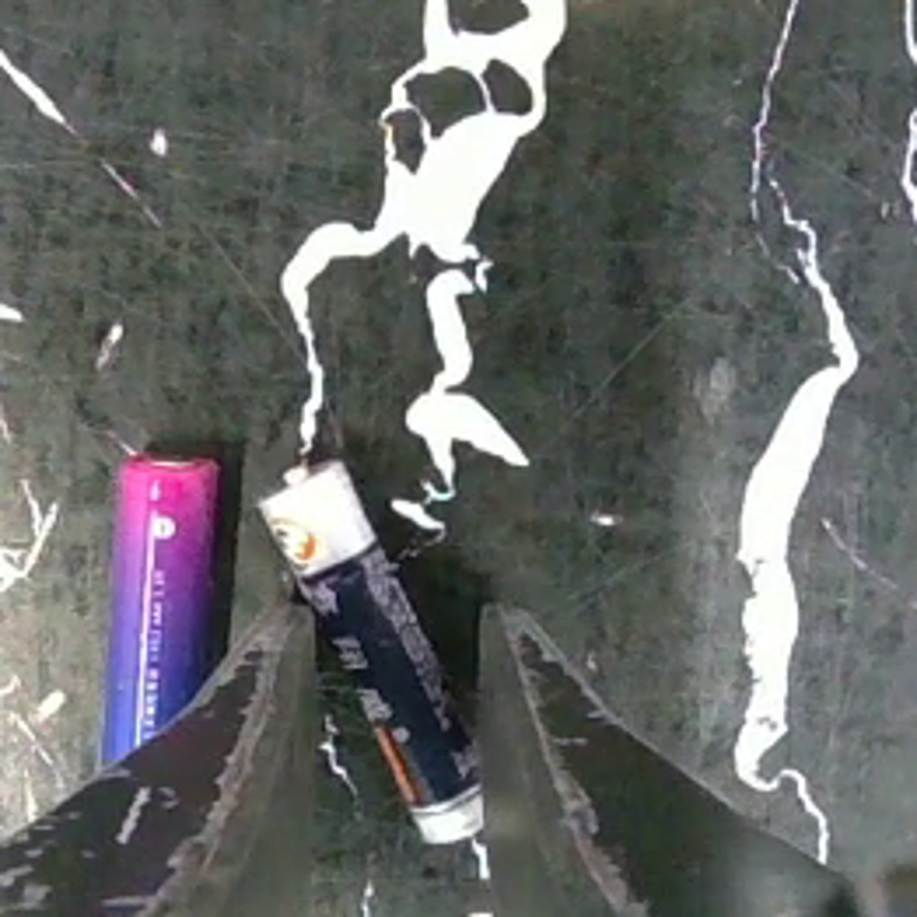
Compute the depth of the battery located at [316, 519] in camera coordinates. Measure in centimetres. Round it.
Around 15 centimetres.
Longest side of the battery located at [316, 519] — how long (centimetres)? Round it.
Around 4 centimetres.
